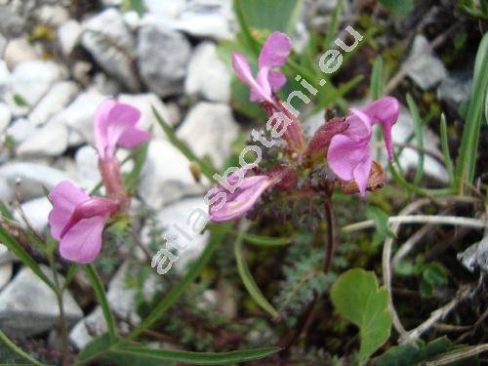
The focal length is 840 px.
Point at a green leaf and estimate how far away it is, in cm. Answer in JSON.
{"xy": [182, 283], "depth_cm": 21.4}
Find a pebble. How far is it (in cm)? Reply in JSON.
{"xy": [104, 47], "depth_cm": 29.7}
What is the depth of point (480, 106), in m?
0.223
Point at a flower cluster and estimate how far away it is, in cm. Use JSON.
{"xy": [301, 153], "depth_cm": 21.7}
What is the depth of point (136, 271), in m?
0.257
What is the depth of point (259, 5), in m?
0.284
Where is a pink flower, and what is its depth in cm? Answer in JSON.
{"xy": [358, 140], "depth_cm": 19.3}
